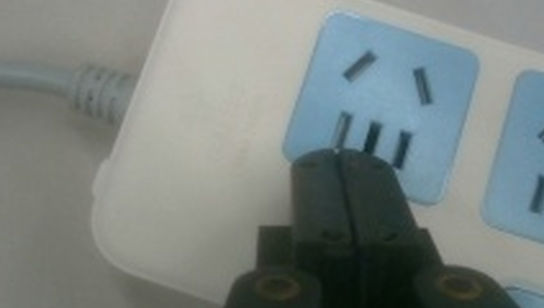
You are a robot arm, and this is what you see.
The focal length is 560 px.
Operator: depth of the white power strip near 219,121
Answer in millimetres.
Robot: 116 mm
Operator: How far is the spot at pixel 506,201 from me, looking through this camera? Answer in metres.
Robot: 0.112 m
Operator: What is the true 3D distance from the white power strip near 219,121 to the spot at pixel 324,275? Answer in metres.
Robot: 0.050 m
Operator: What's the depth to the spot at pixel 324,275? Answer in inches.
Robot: 3.0 in
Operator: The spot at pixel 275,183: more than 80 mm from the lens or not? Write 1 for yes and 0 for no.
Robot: 1
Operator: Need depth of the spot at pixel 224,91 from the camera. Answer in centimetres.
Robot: 11.7 cm
